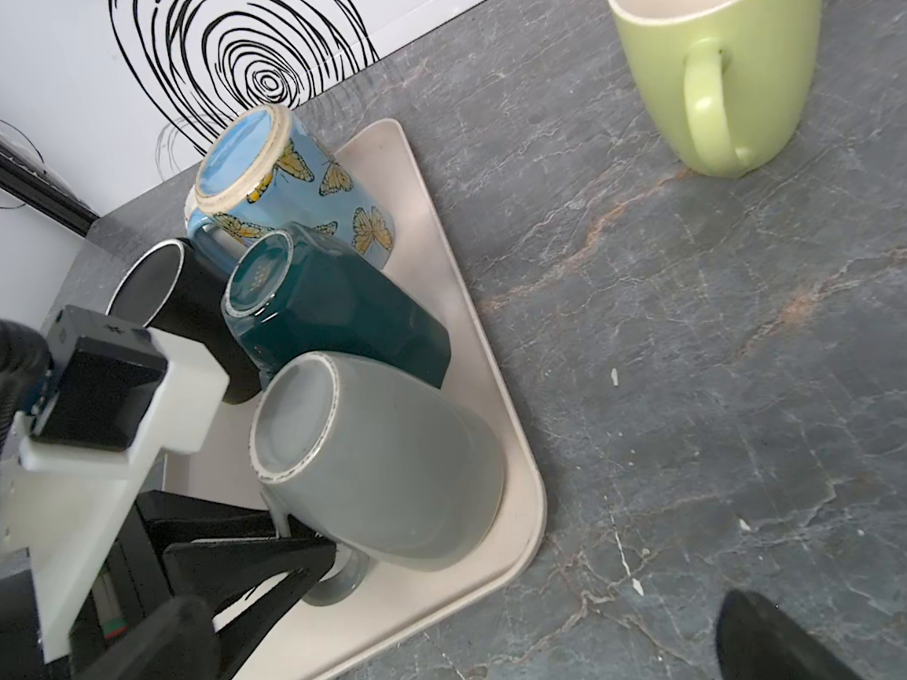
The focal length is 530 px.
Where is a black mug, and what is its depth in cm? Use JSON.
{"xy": [167, 292], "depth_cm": 33.9}
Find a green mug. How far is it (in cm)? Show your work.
Pixel: (722, 14)
Edges: (614, 19), (821, 22)
Span in pixels = √((821 − 614)² + (22 − 19)²) = 207 px
True span ≈ 8.4 cm
Distance = focal length × true span ÷ span in pixels = 530 × 8.4 ÷ 207 = 21.5 cm
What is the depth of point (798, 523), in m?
0.200
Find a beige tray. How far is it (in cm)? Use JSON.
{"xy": [436, 244], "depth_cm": 37.3}
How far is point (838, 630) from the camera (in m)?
0.181
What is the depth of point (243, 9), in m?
0.581
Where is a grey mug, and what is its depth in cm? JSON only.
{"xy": [379, 462], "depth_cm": 21.1}
